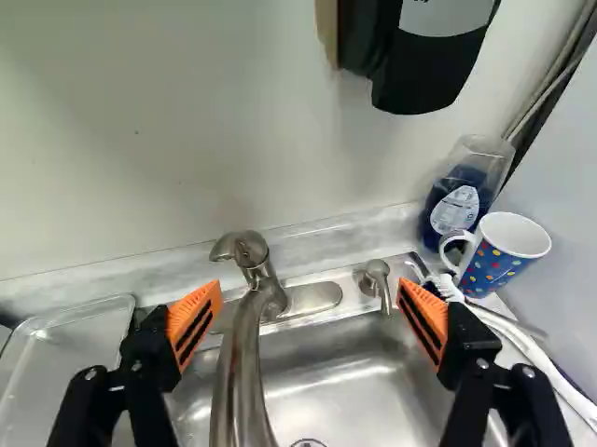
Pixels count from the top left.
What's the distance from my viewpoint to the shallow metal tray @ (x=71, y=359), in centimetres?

~37.8 cm

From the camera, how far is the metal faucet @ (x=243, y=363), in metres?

~0.174 m

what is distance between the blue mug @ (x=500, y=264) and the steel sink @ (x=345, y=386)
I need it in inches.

~15.4 in

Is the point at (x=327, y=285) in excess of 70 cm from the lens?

no

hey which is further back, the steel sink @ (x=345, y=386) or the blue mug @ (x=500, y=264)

the steel sink

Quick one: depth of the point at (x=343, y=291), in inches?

~16.8 in

